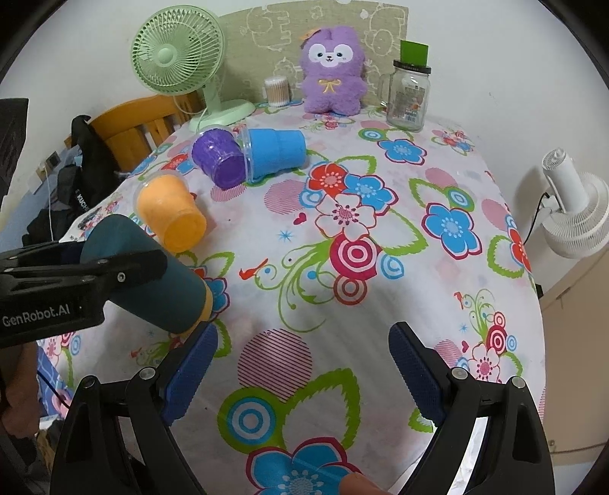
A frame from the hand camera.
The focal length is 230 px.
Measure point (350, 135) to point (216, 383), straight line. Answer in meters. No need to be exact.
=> Around 0.40 m, point to point.
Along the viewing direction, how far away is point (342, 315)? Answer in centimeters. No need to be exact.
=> I'd say 19 cm.
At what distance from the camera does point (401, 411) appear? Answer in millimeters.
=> Somewhere near 136 mm.
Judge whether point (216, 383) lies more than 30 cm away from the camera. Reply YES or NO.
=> NO
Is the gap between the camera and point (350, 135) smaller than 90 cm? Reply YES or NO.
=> YES
